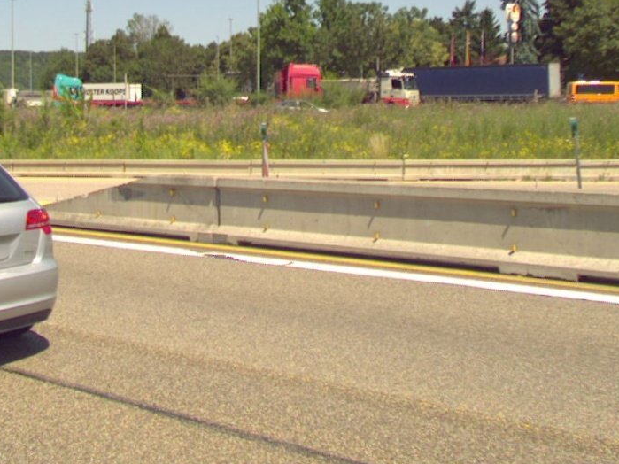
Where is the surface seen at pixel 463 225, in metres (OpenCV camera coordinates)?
(1.49, -0.09, 8.96)

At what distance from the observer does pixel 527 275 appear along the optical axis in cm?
848

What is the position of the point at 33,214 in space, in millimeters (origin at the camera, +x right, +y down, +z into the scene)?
(-1670, -94, 5220)

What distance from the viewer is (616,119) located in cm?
2642

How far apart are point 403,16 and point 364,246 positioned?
2596 inches

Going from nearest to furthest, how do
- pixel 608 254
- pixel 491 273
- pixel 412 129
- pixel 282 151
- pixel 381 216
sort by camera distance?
pixel 608 254
pixel 491 273
pixel 381 216
pixel 412 129
pixel 282 151

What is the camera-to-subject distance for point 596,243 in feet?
27.1

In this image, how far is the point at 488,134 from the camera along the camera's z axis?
2609cm

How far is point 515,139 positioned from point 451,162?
417 cm

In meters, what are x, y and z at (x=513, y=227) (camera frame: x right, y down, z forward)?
(1.88, -0.06, 8.65)

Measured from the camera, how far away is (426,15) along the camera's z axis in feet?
236

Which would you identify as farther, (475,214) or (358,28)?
(358,28)

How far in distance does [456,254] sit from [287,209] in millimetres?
2138

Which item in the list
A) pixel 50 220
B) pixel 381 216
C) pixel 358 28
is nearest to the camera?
pixel 50 220

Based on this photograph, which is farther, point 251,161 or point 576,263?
point 251,161

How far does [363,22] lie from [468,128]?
152ft

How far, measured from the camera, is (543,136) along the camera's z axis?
25636mm

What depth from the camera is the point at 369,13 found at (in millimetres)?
71935

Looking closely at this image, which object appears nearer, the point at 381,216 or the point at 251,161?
the point at 381,216

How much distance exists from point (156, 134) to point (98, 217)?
24804 mm

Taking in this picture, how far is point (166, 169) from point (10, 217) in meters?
19.4

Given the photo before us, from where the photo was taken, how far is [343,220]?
9760 mm

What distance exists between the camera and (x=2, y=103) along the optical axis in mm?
31956
